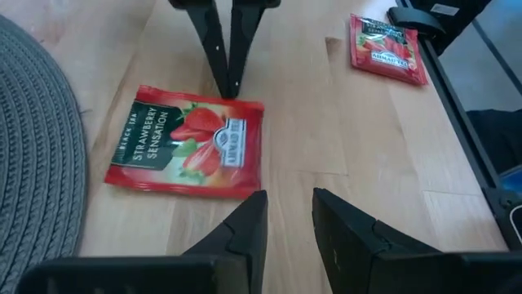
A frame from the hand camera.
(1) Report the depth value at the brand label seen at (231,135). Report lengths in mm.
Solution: About 155 mm.
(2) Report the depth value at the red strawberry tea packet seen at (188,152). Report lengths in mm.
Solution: About 144 mm.
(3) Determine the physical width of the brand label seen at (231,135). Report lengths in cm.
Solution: About 1.8 cm.
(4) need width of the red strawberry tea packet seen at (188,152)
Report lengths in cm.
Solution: About 7.7 cm.
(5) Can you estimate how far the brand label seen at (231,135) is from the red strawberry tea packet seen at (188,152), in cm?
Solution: About 2.7 cm.
